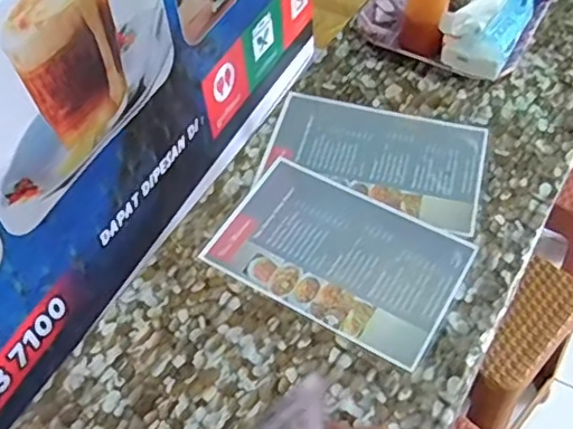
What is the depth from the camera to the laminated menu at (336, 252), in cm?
90.9
